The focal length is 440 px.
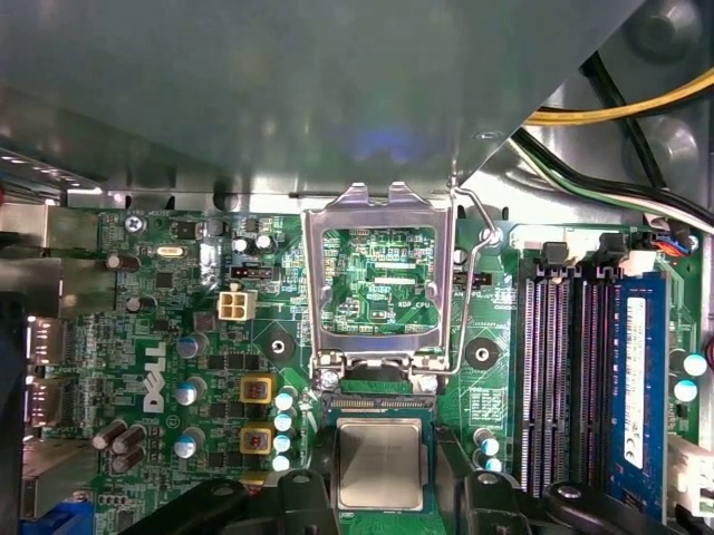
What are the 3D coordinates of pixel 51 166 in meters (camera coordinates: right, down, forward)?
(-0.096, -0.034, 0.138)

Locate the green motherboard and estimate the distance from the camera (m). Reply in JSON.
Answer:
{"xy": [169, 336], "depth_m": 0.165}

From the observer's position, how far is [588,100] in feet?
0.570

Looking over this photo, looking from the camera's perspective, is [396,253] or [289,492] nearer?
[289,492]

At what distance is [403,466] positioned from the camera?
0.154m

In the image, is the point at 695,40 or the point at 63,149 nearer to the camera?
the point at 63,149

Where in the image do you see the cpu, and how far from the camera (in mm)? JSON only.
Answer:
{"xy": [379, 459], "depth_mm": 155}

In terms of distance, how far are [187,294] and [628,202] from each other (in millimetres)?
166

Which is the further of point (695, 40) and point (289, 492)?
point (695, 40)

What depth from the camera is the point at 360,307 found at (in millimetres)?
164

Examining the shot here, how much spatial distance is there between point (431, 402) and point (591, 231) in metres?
0.082

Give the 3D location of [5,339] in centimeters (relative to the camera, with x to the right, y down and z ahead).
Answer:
(-8.8, 1.7, 10.8)

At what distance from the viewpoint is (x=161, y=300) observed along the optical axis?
0.544 ft

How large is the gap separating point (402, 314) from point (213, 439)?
8.4 cm

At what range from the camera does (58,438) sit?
161 millimetres

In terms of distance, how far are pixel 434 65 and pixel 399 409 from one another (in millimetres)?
121

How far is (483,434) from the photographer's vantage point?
160 millimetres

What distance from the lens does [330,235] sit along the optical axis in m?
0.165

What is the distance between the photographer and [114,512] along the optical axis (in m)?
0.164
